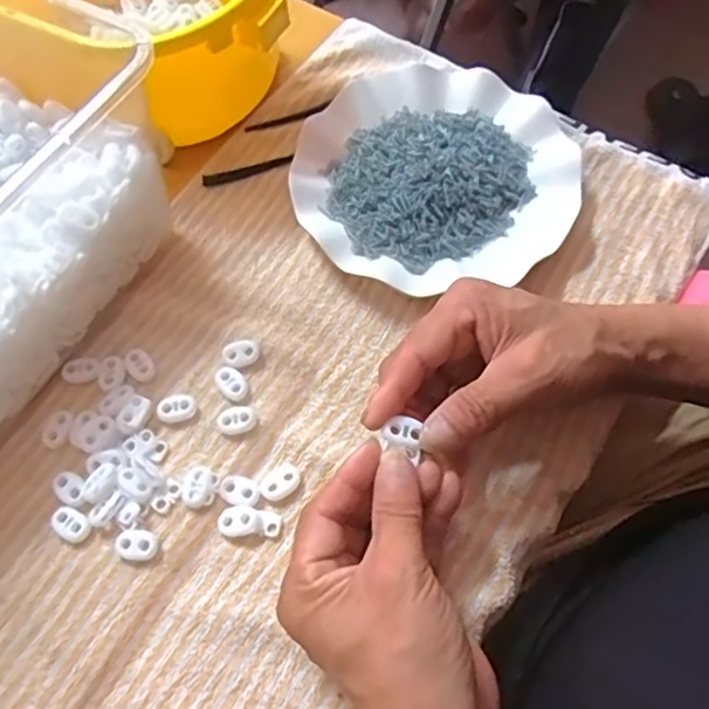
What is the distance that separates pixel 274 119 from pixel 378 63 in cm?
9.4

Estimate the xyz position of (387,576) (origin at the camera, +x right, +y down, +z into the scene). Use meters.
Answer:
(0.014, 0.091, 0.271)

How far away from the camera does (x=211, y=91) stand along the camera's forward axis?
47.1 centimetres

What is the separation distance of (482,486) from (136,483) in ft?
0.620

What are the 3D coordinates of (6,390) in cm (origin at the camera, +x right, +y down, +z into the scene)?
(-18.8, 1.9, 35.7)

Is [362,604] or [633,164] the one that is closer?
[362,604]

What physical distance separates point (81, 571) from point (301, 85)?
0.362 m

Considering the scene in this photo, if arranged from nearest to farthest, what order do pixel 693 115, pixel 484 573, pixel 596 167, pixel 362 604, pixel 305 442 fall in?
pixel 362 604, pixel 484 573, pixel 305 442, pixel 596 167, pixel 693 115

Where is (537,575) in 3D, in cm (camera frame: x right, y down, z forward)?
(10.6, 12.8, 38.4)

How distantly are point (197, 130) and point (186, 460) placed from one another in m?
0.235

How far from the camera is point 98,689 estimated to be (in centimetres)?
32.2

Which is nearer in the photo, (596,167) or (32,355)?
(32,355)

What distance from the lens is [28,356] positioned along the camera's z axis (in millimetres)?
360

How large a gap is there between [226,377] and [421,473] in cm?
13.7

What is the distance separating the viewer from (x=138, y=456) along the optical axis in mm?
368

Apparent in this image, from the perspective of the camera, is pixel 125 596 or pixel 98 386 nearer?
pixel 125 596

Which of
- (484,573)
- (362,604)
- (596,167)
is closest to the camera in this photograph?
(362,604)

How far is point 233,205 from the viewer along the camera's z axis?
45.2cm

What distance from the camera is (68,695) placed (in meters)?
0.321

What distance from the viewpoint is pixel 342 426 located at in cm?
37.9

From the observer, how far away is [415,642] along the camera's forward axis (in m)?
0.258

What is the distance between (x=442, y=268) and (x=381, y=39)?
0.220 metres

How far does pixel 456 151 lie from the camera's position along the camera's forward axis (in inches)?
16.99
